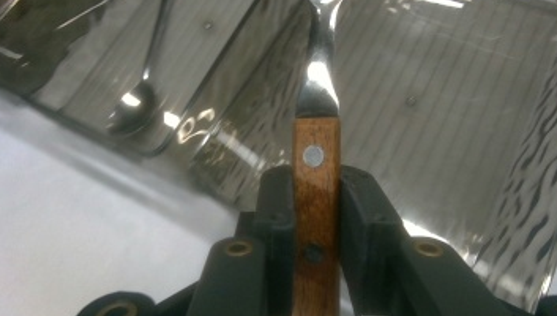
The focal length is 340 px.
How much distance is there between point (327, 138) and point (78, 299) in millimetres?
220

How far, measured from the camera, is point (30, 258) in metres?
0.239

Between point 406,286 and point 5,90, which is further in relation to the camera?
point 5,90

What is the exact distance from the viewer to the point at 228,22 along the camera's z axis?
0.291 metres

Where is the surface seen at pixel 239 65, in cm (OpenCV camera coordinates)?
(-2.2, -5.1, 19.0)

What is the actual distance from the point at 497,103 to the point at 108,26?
1.048 ft

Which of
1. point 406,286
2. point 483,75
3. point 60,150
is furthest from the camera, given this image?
point 60,150

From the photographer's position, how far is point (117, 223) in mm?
241

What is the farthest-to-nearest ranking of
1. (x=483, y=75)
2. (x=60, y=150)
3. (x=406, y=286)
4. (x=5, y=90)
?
(x=5, y=90) → (x=60, y=150) → (x=483, y=75) → (x=406, y=286)

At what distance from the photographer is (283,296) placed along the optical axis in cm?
7.4

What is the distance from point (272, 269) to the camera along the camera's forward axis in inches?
2.87

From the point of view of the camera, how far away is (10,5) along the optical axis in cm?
33.1

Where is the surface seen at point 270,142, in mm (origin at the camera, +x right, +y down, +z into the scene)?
(-5, -10, 241)

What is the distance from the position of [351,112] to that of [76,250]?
21.5 centimetres

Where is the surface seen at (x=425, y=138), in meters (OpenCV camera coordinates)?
(0.099, -0.013, 0.229)

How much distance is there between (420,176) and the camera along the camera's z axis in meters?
0.220

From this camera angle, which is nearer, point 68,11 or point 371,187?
point 371,187

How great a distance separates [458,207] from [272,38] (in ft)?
0.500

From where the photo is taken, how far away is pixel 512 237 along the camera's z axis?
18.6cm

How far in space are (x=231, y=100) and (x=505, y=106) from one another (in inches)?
7.26

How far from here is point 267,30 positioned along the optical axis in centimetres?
19.6

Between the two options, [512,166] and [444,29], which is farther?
[444,29]

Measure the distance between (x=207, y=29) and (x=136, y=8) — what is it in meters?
0.075
